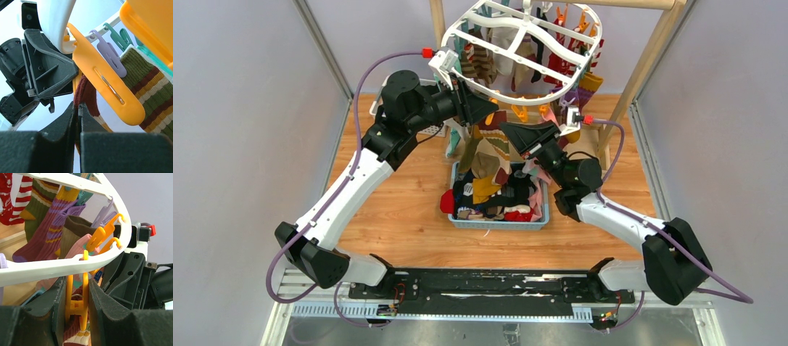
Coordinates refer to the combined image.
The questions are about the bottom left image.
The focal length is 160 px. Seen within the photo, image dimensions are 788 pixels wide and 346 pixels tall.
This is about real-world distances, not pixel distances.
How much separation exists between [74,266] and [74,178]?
14.3 cm

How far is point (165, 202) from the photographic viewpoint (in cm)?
60.9

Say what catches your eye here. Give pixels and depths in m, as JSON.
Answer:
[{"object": "orange clothespin", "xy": [77, 307], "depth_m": 0.127}]

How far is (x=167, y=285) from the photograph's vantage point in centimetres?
30.1

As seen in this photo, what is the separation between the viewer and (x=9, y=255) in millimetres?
583

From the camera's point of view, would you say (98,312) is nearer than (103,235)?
Yes

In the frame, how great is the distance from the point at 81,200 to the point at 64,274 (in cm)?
15.6

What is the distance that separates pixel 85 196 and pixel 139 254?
12.1 centimetres

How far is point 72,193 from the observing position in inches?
8.90

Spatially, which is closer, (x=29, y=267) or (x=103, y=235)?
(x=29, y=267)

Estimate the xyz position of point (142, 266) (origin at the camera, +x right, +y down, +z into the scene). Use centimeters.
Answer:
(8.4, 1.1, 24.2)

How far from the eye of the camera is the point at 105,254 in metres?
0.154

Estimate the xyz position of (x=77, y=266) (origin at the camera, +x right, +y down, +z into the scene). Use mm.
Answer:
(-8, 6, 127)

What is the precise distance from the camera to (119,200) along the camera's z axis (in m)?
0.245

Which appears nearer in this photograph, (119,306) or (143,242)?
(119,306)

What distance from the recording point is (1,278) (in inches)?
3.74

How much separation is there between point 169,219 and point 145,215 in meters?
0.095

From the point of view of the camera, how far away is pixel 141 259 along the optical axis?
0.241m
